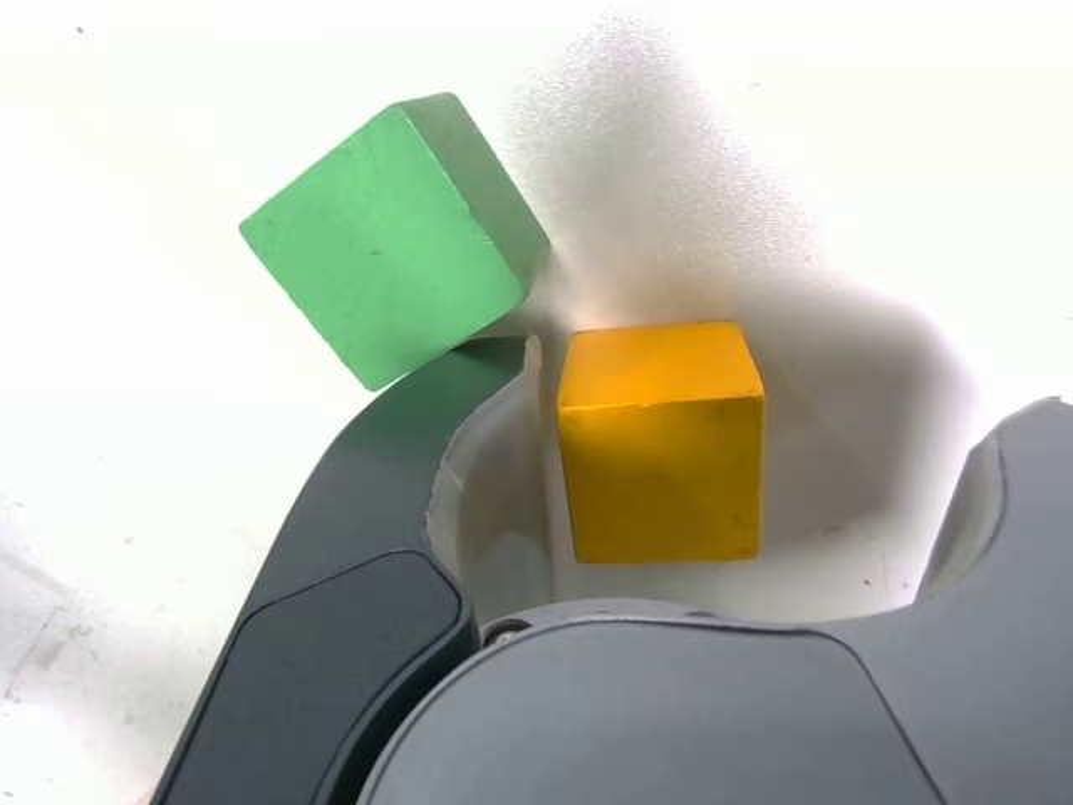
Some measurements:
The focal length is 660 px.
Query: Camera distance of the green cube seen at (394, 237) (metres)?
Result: Maybe 0.117 m.
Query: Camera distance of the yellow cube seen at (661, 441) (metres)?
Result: Maybe 0.123 m.
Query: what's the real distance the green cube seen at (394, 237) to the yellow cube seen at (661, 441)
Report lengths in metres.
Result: Close to 0.062 m.
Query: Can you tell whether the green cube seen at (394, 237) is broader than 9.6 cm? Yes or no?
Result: no
